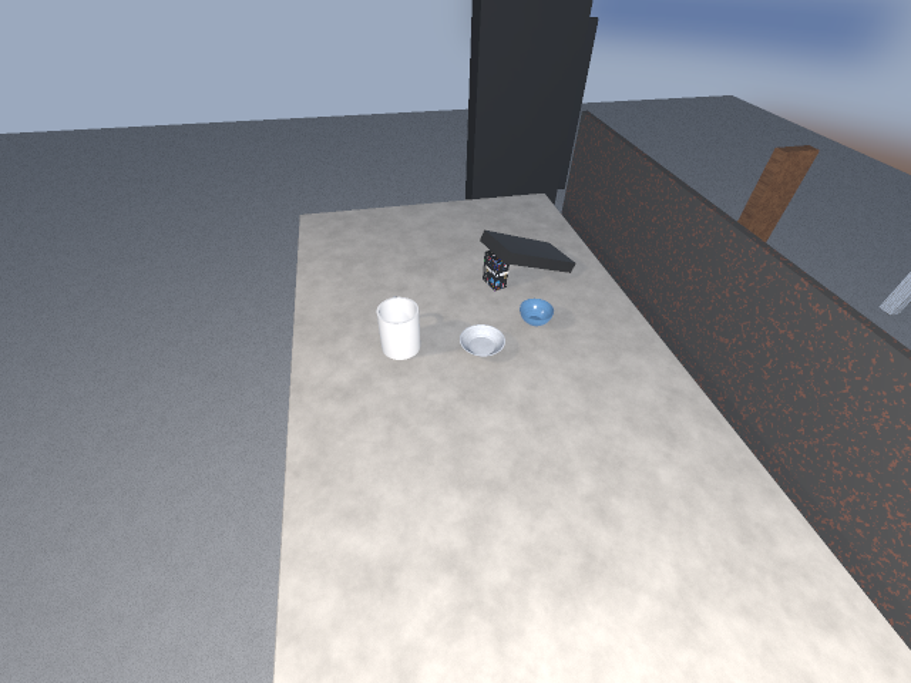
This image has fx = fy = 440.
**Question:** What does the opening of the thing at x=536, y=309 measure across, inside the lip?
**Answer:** Around 7.9 centimeters.

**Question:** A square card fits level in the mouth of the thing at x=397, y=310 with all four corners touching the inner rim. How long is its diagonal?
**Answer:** Around 7.9 centimeters.

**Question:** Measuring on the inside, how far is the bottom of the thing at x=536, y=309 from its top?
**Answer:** Around 3.7 centimeters.

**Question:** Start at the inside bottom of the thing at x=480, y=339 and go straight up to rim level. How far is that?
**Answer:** Around 2.0 centimeters.

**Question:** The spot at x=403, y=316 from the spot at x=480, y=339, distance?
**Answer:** Around 18.3 centimeters.

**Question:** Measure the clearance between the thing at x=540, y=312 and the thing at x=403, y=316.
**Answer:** Around 24.4 centimeters.

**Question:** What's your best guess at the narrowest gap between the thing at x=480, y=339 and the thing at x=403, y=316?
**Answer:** Around 8.8 centimeters.

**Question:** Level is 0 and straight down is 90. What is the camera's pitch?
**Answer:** Around 44°.

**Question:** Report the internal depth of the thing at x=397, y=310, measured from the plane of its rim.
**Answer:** Around 10.2 centimeters.

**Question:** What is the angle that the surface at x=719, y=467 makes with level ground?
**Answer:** Around 0°.

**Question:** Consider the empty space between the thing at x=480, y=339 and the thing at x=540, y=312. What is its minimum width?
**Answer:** Around 7.1 centimeters.

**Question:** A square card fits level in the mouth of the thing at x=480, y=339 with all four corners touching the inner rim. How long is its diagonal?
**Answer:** Around 9.7 centimeters.

